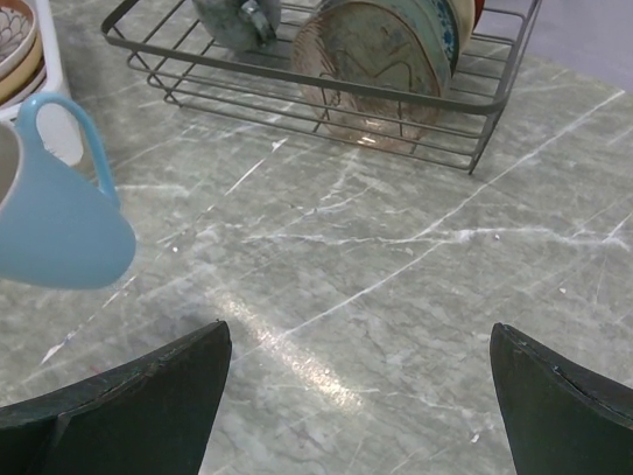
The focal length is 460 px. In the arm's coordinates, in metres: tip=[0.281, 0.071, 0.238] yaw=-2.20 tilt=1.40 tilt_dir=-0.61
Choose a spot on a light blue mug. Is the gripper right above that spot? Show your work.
Light blue mug: at (60, 232)
Where the gripper would land: (390, 453)
Error right in the picture: about -0.186 m
Error up in the picture: about 0.096 m
Picture right, in the arm's axes = (cos(yaw), sin(yaw)) = (cos(-2.20), sin(-2.20)) = (-0.589, -0.808)
Picture up, in the arm's axes = (-sin(yaw), cos(yaw)) = (0.808, -0.589)
Move = error right * picture right + error up * picture up = -0.186 * (-0.589, -0.808) + 0.096 * (0.808, -0.589) = (0.187, 0.094) m
Target = tip + move = (0.281, 0.071) + (0.187, 0.094) = (0.468, 0.165) m
Length of the move = sqrt(0.187^2 + 0.094^2) = 0.209 m
Lined up (within 0.02 m)? 0.209 >= 0.02, so no
